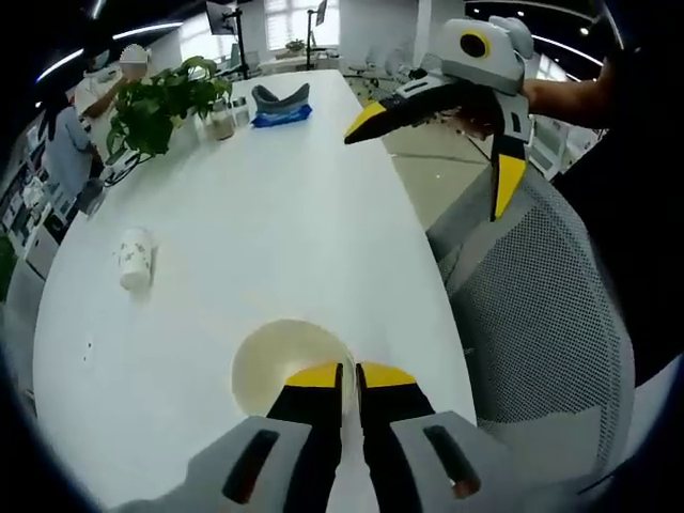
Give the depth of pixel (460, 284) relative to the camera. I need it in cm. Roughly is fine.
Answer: 28
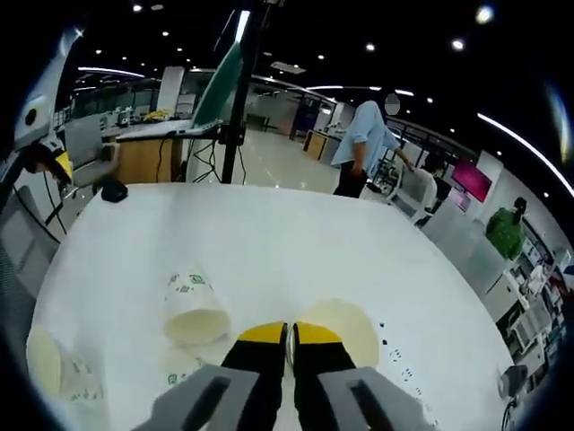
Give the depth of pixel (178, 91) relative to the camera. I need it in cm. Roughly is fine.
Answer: 428
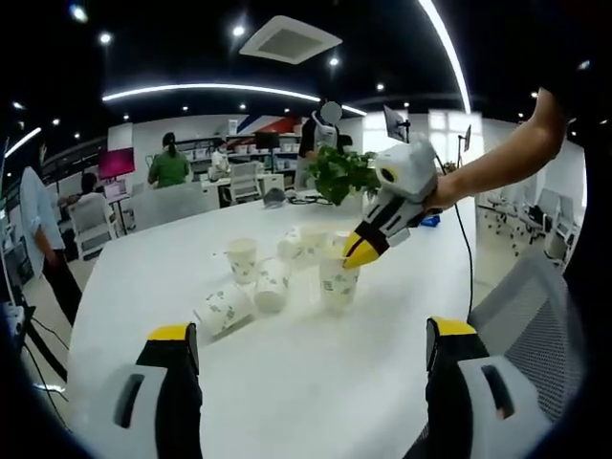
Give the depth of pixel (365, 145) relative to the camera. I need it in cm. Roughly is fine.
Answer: 571
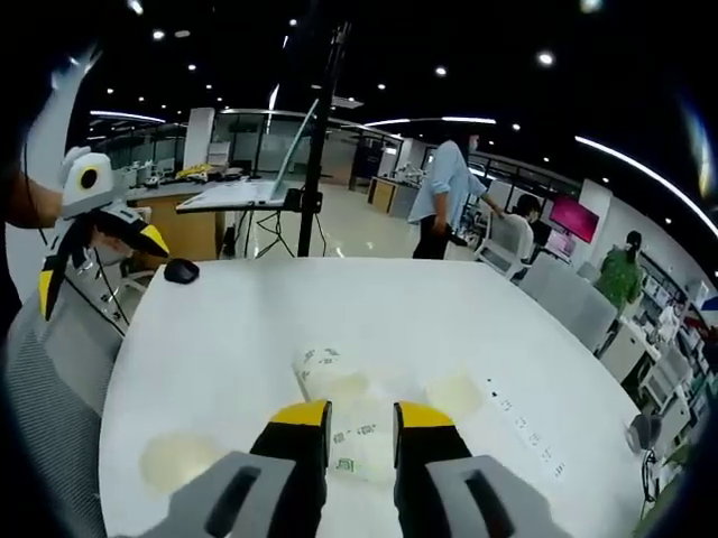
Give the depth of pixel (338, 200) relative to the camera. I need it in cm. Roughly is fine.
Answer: 529
